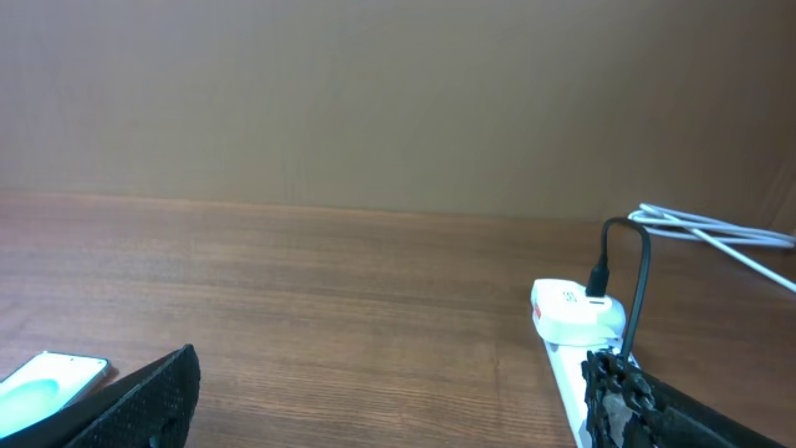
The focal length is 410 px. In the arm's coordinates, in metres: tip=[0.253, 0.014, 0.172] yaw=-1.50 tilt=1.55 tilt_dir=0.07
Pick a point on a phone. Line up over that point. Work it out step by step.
Phone: pixel (56, 377)
Where the gripper would land: below the picture
Error right in the picture ≈ -0.260 m
Error up in the picture ≈ 0.161 m
Picture right, in the arm's axes = (cos(yaw), sin(yaw)) = (cos(-1.50), sin(-1.50)) = (0.071, -0.997)
Picture up, in the arm's axes = (-sin(yaw), cos(yaw)) = (0.997, 0.071)
Move = error right · picture right + error up · picture up = -0.260 · (0.071, -0.997) + 0.161 · (0.997, 0.071) = (0.142, 0.271) m
Goal = tip + move = (0.253, 0.014) + (0.142, 0.271) = (0.395, 0.285) m
Length of the move = √(0.142² + 0.271²) = 0.306 m
Lined up before the move (within 0.02 m)? 0.306 ≥ 0.02, so no
